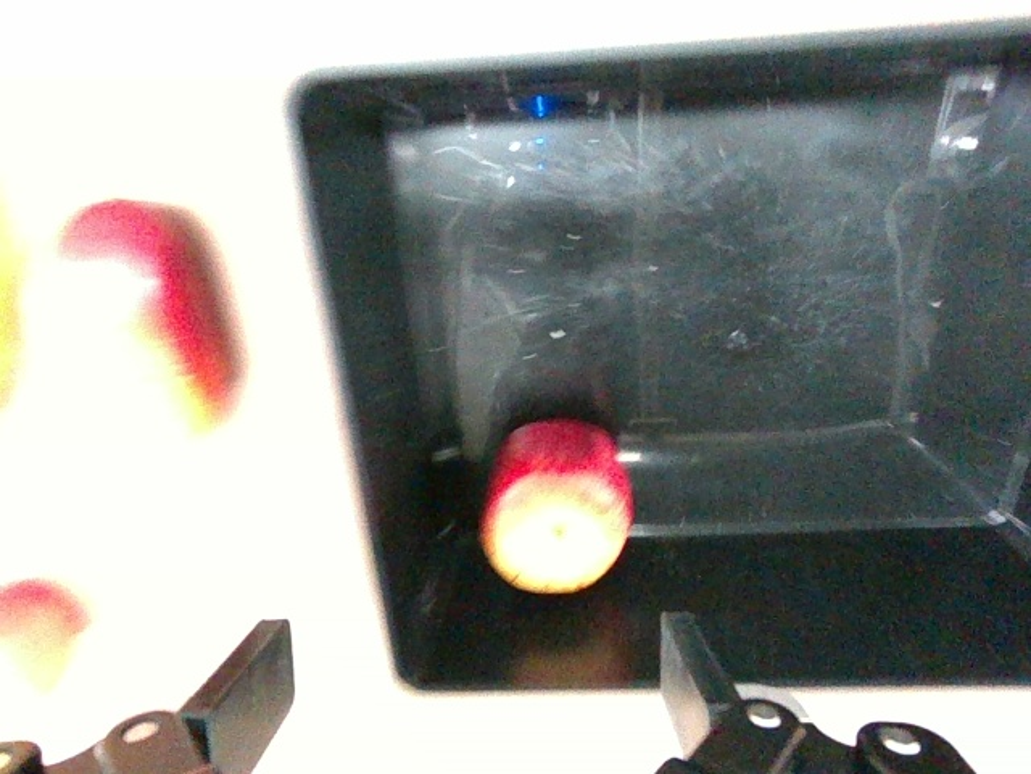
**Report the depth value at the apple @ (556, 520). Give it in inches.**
~10.6in

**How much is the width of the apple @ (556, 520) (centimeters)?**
~6.5cm

